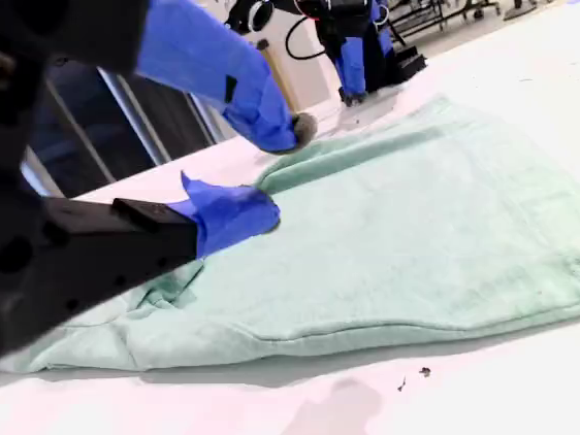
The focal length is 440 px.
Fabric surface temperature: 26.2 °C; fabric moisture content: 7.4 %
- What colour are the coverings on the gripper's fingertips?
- They are blue.
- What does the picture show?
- A robot gripper with blue-covered fingertips is over a pale green cloth lying on a white table, with another blue-tipped device in the background.
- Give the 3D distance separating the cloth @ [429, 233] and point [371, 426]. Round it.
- 8 cm
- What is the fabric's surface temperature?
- 26.2 °C
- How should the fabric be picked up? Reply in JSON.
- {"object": "cloth", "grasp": "pinch an edge or corner", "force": "gentle", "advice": "lift slowly so it doesn't slip or bunch up"}
